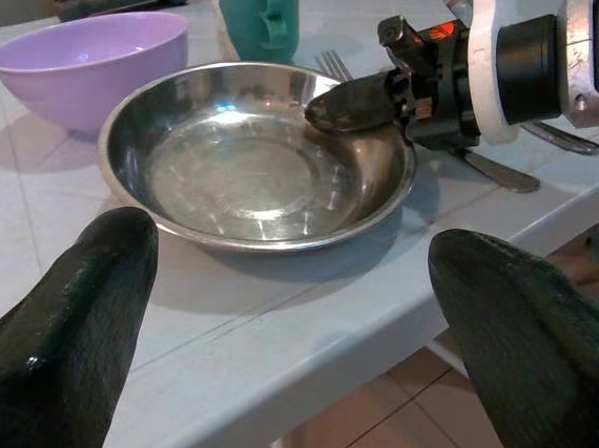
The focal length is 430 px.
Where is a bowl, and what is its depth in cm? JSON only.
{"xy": [212, 148], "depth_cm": 27.5}
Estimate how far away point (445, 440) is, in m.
0.81
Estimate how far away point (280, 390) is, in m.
0.16
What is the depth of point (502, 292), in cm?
7.3
